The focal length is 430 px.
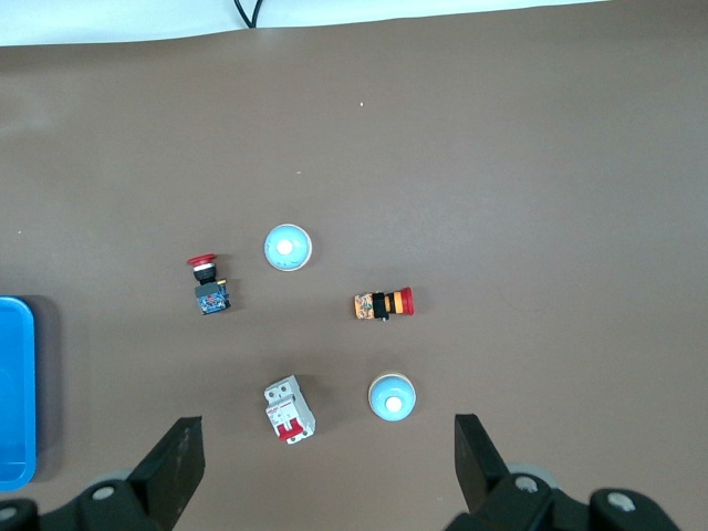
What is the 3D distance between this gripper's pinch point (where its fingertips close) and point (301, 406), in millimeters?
425

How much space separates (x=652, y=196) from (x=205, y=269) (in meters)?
0.62

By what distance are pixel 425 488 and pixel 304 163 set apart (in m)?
0.48

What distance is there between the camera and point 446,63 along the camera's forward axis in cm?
58.6

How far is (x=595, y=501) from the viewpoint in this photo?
9.6cm

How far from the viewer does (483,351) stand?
591 millimetres

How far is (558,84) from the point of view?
1.913 feet

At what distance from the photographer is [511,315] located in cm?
59.0

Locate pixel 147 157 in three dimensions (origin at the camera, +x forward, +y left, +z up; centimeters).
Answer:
(59.6, 29.2, 15.3)

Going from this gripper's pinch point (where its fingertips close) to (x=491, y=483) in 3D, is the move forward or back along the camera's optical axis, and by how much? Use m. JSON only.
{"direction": "back", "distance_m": 0.052}

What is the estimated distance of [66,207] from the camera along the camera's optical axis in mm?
599

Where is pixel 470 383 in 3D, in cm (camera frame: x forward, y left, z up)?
(59.2, -15.8, -16.1)

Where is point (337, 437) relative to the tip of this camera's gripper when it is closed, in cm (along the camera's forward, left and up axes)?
(43.3, 1.5, -17.8)

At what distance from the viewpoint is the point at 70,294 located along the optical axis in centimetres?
60.0

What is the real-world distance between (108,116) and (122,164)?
0.07 meters

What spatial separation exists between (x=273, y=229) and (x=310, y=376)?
211 mm

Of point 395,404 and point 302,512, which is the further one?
point 302,512

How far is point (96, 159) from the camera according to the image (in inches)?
23.51

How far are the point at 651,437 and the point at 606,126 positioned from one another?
43.5 centimetres

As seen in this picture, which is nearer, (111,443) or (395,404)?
(395,404)

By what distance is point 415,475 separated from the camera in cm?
59.6

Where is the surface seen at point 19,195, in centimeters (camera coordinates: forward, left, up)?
(60.0, 47.7, 10.2)

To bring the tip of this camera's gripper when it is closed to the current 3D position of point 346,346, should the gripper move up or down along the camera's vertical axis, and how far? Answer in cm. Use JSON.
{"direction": "down", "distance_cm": 5.1}

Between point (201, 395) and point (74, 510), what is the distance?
21.18 inches
